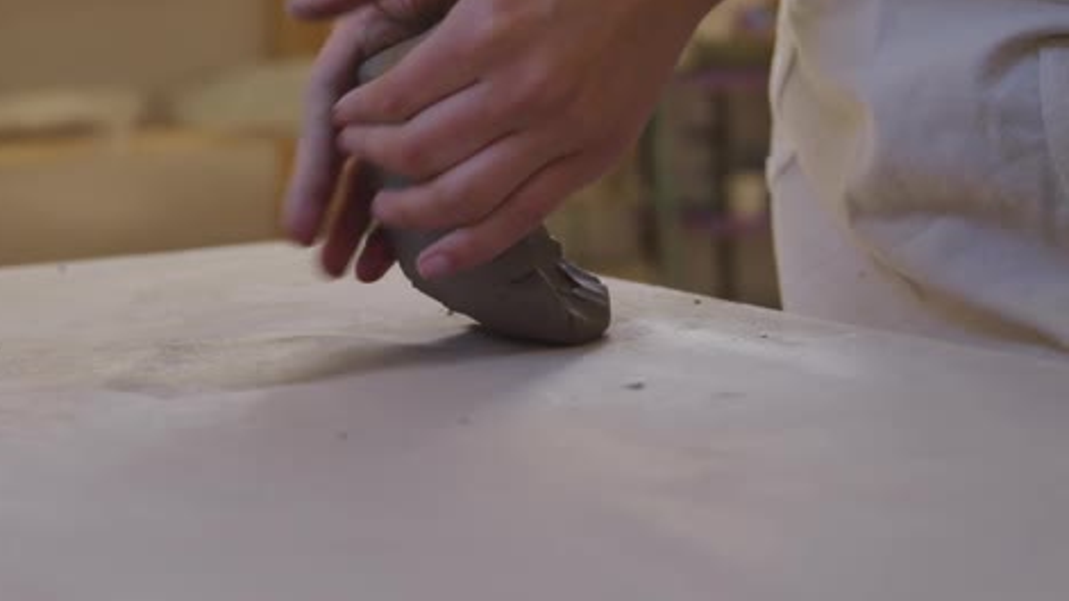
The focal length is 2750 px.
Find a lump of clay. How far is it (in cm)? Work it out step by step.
Position in the image: (507, 277)
Opposite edges: (359, 78), (582, 343)
Size in the image = sqrt((582 - 359)**2 + (343 - 78)**2) = 346 px
Actual size ~ 12.5 cm
Depth = focal length * actual size / size in the image = 2750 * 12.5 / 346 = 99.3 cm
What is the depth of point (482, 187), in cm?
90.8
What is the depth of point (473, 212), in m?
0.918
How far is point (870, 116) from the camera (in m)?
1.062
